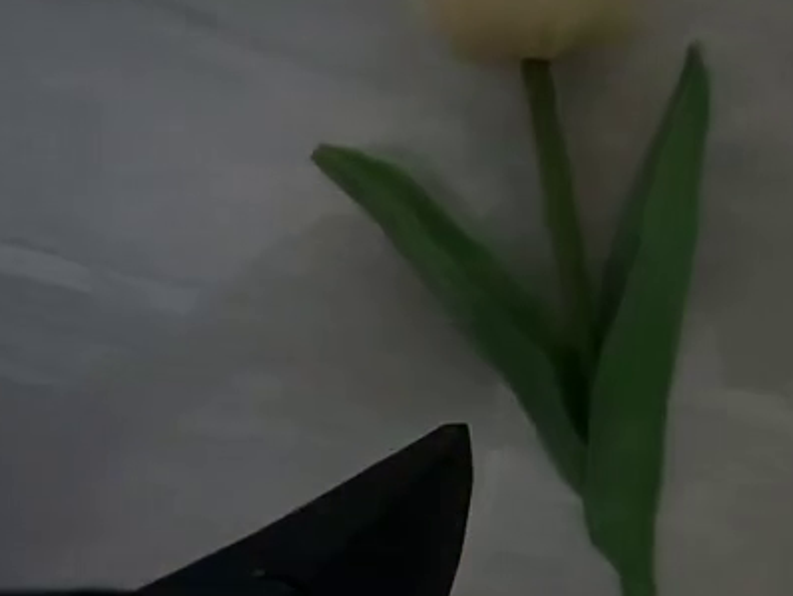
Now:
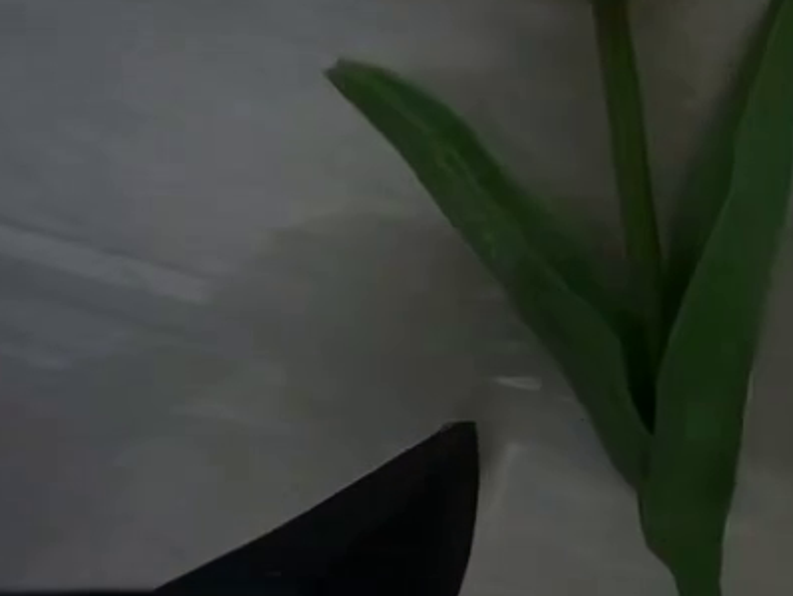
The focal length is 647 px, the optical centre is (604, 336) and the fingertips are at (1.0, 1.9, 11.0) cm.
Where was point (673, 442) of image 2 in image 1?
[604, 453]
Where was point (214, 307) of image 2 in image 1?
[199, 326]
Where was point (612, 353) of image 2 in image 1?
[549, 381]
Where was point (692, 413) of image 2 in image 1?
[619, 429]
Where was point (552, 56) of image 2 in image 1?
[496, 129]
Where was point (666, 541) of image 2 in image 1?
[605, 538]
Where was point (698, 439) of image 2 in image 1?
[625, 450]
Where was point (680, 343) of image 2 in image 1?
[606, 373]
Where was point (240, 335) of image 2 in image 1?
[228, 356]
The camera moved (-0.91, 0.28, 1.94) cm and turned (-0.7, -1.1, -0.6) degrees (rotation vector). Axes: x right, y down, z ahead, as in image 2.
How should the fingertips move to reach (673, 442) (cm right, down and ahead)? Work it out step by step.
Match in image 1: (604, 453)
Lens distortion: small
Without the rotation = (604, 453) rotated by (0.7, 1.1, 0.6) degrees = (615, 445)
Parallax in x = 615 - 673 = -58 px
Pixels from centre = 615 - 604 = 11 px
Depth = (focal length · move right - pixels from centre · move ahead) / parallax = (647 · (-0.91) - 11 · 1.94) / (-58) = (-588.77 - 21.34) / (-58) = -610.11 / (-58) = 10.5 cm
Right of the camera = (x - centre x) · depth / focal length = (673 - 604) · 10.5 / 647 = 1.1 cm
Down from the camera = (y - centre y) · depth / focal length = (442 - 336) · 10.5 / 647 = 1.7 cm
Offset = (right, down, depth) - fingertips = (1.1, 1.7, 10.5) - (1.0, 1.9, 11.0) = (0.1, -0.2, -0.5) cm
Would closing now pinch that exact spot? yes
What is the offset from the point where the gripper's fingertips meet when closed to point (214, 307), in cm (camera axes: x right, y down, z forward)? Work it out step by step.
Match in image 1: (199, 326)
Lens distortion: small
Without the rotation = (199, 326) rotated by (0.7, 1.1, 0.6) degrees = (216, 314)
Parallax in y = 314 - 307 = 7 px, too small to triangulate
Depth ≈ 10.5 cm
Right of the camera = (x - centre x) · depth / focal length = (214 - 604) · 10.5 / 647 = -6.3 cm
Down from the camera = (y - centre y) · depth / focal length = (307 - 336) · 10.5 / 647 = -0.5 cm
Offset = (right, down, depth) - fingertips = (-6.3, -0.5, 10.5) - (1.0, 1.9, 11.0) = (-7.3, -2.4, -0.5) cm
Would closing now pinch that exact spot? no
